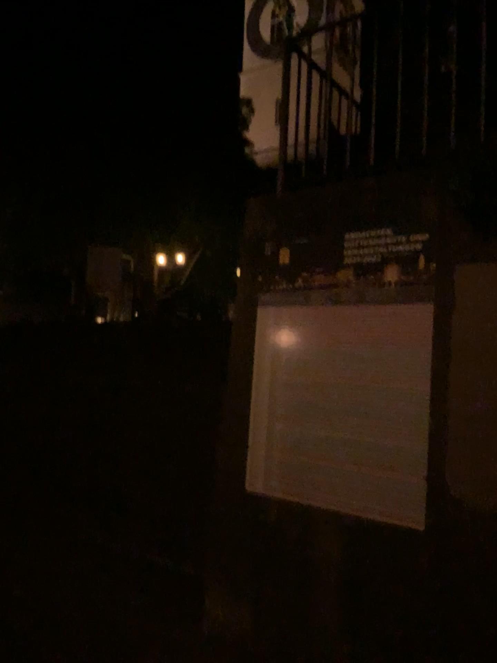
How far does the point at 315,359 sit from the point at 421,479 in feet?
2.30

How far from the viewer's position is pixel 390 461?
93.2 inches

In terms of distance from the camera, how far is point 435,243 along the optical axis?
7.68 ft

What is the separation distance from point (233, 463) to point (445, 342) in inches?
49.5

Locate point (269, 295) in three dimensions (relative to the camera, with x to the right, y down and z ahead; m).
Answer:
(0.11, -0.15, 2.83)

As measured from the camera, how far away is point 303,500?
2.61 meters

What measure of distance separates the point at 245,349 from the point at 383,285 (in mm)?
807

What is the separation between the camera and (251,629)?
2.72m

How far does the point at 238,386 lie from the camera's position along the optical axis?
2.91m

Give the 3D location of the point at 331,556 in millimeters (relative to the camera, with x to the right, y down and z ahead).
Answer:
(373, 1035, 2480)

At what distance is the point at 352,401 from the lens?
2500mm

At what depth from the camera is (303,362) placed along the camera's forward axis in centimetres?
267

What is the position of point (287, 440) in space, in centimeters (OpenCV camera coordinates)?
(19, 56, 269)

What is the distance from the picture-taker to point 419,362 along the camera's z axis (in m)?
2.33

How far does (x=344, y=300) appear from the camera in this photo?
2.57 metres
